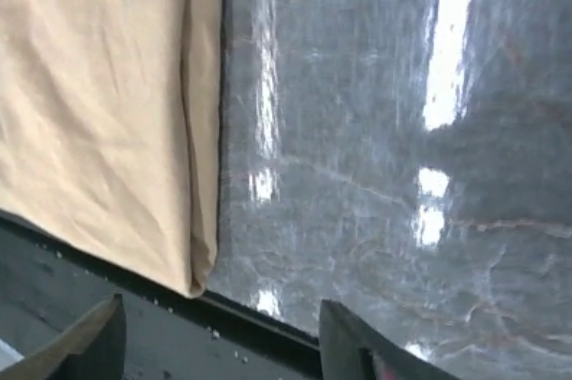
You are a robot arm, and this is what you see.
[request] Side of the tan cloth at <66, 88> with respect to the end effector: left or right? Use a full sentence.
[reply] To grasp the tan cloth at <66, 88>, the jaws have to slide left.
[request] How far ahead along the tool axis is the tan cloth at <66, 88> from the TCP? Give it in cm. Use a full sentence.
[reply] Ignoring sideways offset, the tan cloth at <66, 88> is ahead of the fingertips along the tool axis by 14.4 cm.
